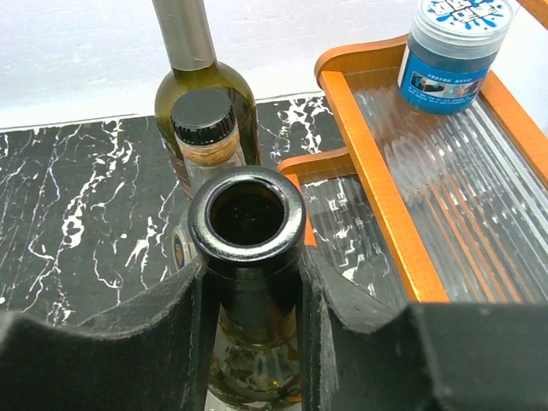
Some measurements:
Nearest to the fingers out of the blue bottle located at x=459, y=29 and the olive-green wine bottle located at x=199, y=72?
Answer: The olive-green wine bottle
